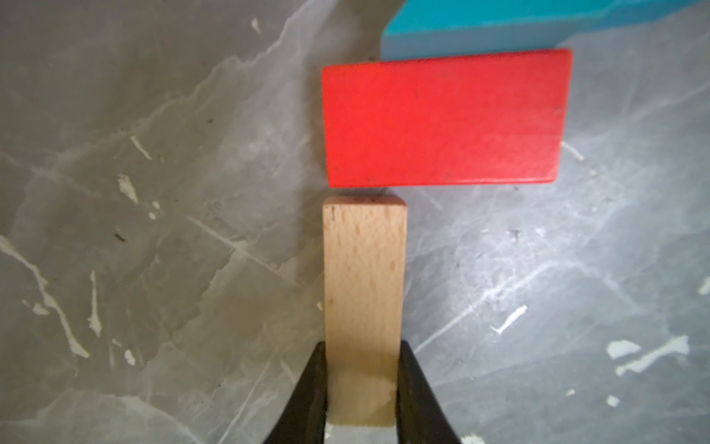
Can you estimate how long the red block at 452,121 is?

Roughly 60 mm.

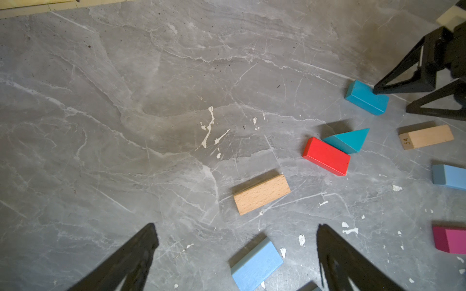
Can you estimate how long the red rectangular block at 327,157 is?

Roughly 63 mm.

